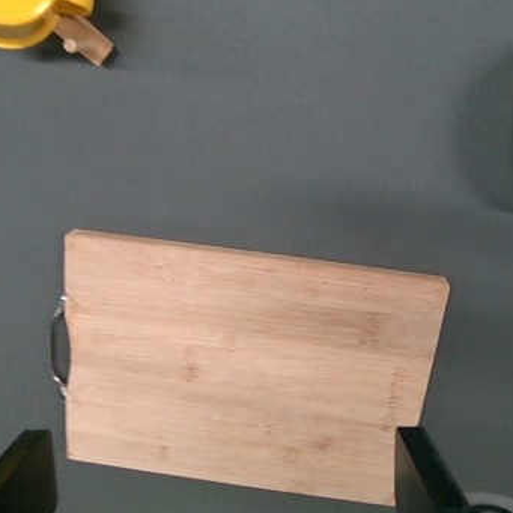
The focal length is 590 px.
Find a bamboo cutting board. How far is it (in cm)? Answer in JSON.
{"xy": [230, 366], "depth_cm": 53.2}
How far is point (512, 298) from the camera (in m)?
0.502
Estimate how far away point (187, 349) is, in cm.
53.0
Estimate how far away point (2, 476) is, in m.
0.125
